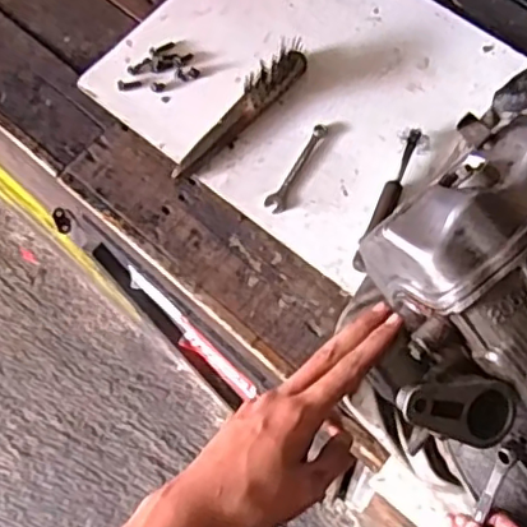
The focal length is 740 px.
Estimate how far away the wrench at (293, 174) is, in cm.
81.8
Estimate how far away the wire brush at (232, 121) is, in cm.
82.4
